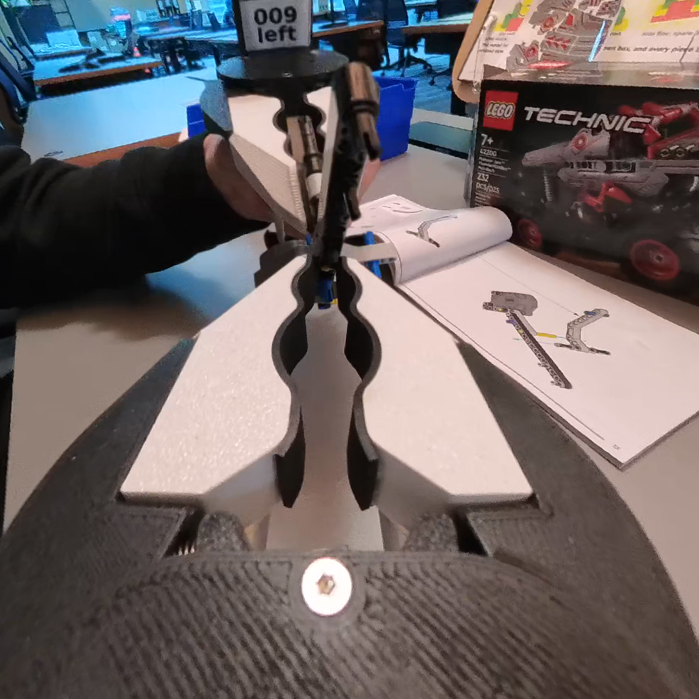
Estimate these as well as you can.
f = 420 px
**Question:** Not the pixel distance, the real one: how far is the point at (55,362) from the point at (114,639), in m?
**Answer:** Around 0.342 meters, point to point.

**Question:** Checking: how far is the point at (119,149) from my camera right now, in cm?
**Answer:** That's 74.4 centimeters.

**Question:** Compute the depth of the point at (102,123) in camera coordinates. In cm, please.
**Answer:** About 94.1 centimeters from the camera.

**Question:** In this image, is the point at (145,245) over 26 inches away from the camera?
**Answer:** No.

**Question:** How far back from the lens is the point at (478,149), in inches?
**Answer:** The depth is 14.6 inches.

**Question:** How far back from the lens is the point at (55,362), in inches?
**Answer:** Estimated at 12.6 inches.

